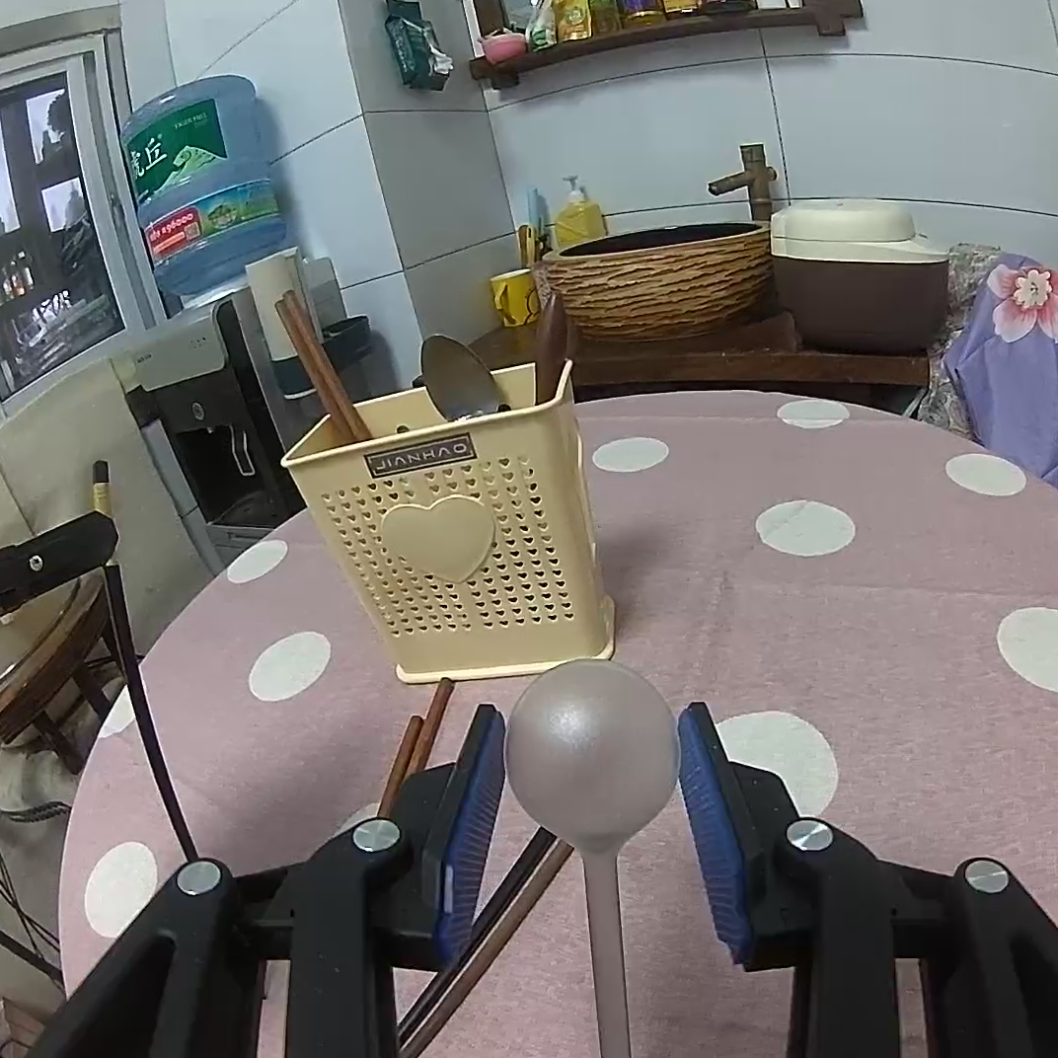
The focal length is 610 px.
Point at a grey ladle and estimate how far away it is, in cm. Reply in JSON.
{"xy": [461, 386], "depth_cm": 29.8}
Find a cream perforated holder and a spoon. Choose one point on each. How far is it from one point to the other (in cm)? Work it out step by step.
Cream perforated holder: pixel (461, 529), depth: about 28.1 cm
Spoon: pixel (592, 738), depth: about 11.6 cm
Gap across the image: about 8.0 cm
Depth gap = 28.1 - 11.6 = 16.5 cm
Total distance = sqrt(gap across the image^2 + depth gap^2) = sqrt(8.0^2 + 16.5^2) = 18.3 cm
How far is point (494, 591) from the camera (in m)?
0.310
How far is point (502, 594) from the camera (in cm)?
30.8
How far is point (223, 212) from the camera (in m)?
0.720
